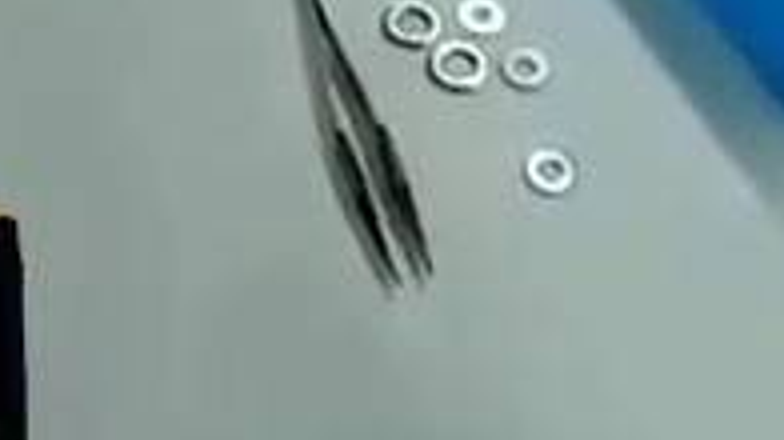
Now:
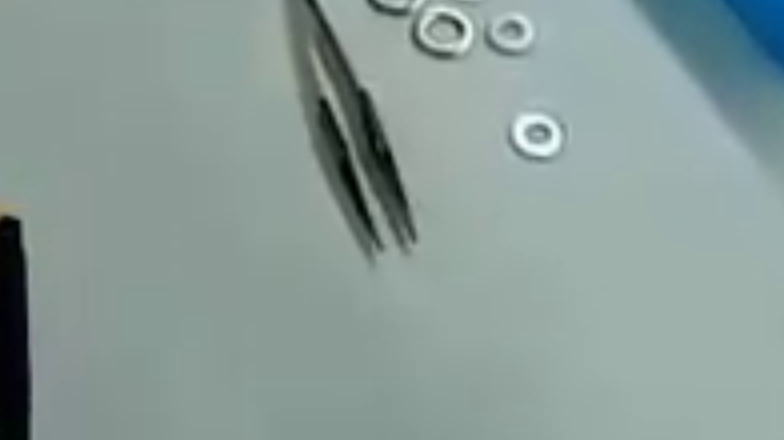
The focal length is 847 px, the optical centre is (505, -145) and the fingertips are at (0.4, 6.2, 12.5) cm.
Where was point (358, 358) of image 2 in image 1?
[373, 387]
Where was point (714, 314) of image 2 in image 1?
[719, 348]
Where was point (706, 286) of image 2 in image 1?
[712, 321]
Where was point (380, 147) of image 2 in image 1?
[397, 181]
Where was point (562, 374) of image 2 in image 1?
[572, 405]
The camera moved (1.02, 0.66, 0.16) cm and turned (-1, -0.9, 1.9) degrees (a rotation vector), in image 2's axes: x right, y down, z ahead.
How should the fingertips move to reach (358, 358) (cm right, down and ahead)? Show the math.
Match in image 1: (373, 387)
Lens distortion: too large to triangulate
Depth by eye ~ 17.6 cm
Right of the camera ~ -3.6 cm
Down from the camera ~ 12.1 cm
From the fingertips = (right, down, depth) - fingertips = (-3.6, 12.1, 17.6) - (0.4, 6.2, 12.5) = (-4.0, 5.9, 5.1) cm
Would closing now pinch that exact spot? no
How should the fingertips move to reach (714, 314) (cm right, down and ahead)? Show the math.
Match in image 1: (719, 348)
Lens distortion: too large to triangulate
Depth by eye ~ 19.4 cm
Right of the camera ~ 5.5 cm
Down from the camera ~ 12.0 cm
From the fingertips = (right, down, depth) - fingertips = (5.5, 12.0, 19.4) - (0.4, 6.2, 12.5) = (5.1, 5.8, 6.9) cm
Would closing now pinch that exact spot? no
